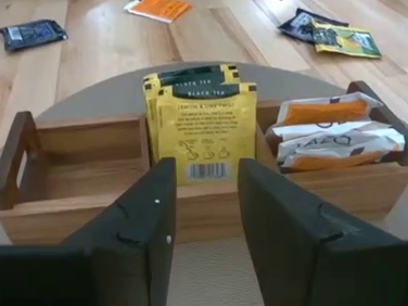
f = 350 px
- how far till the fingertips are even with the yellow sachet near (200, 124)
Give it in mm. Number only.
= 119
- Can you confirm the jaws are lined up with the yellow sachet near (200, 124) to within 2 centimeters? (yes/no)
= No.
